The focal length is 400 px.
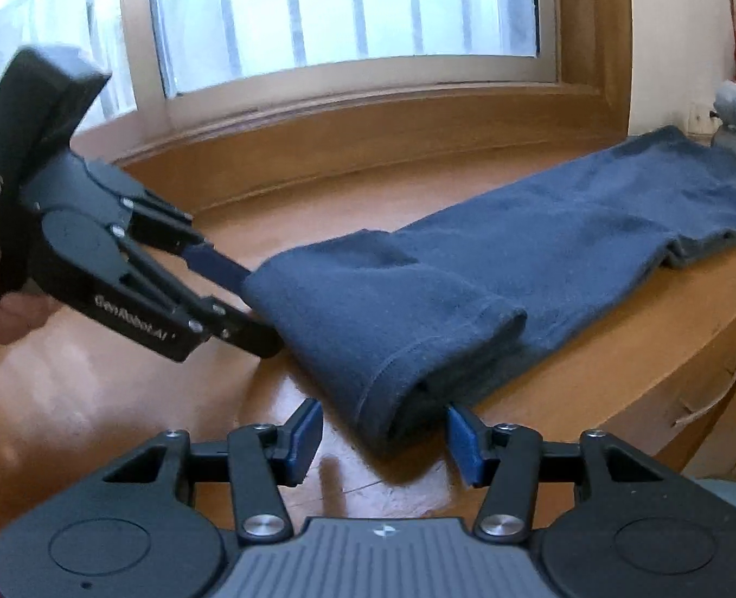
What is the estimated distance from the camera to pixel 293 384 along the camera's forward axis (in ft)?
0.631

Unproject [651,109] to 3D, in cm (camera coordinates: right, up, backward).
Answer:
(62.0, 42.7, -63.0)

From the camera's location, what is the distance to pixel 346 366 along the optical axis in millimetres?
147

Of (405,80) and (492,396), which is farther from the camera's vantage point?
(405,80)

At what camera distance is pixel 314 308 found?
0.559 ft

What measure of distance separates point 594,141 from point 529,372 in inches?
23.47

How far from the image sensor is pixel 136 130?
44.2 centimetres

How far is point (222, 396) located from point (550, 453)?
6.36 inches

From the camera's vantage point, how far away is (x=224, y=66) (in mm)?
469

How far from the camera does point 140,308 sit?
0.446 feet

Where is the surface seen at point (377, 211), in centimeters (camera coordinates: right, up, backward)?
(0.8, 8.2, -36.4)

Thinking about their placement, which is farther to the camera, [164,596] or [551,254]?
[551,254]

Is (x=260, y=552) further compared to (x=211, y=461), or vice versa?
(x=211, y=461)

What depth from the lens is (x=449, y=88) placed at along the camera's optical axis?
487 millimetres

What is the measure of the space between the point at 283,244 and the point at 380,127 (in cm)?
24.0

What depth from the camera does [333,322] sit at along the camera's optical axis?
6.32 inches

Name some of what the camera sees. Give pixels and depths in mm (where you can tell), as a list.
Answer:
- garment [554,237]: 256 mm
- window [336,9]

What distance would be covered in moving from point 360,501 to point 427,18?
674 millimetres
